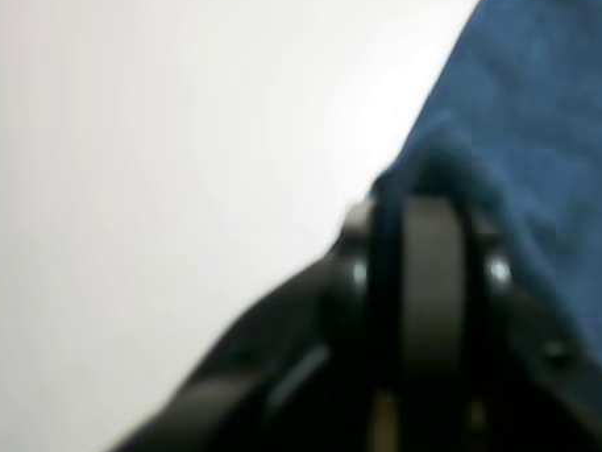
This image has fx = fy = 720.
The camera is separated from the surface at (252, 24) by 0.216 metres.
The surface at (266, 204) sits 0.196 metres from the camera.
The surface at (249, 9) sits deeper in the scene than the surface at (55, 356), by 0.032 metres.
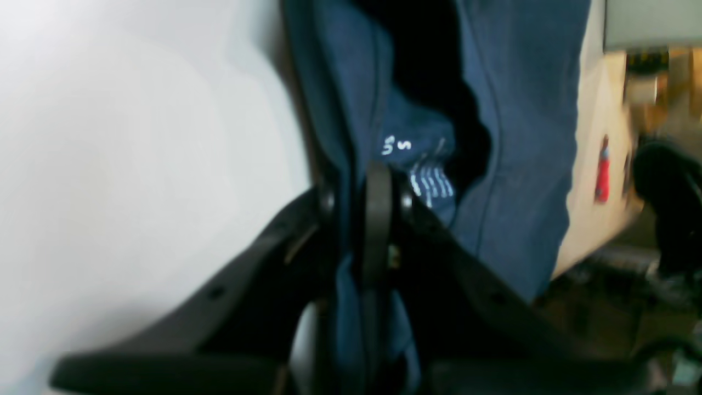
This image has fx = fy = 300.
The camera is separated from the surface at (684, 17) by 0.391 metres.
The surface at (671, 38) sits 0.403 metres from the camera.
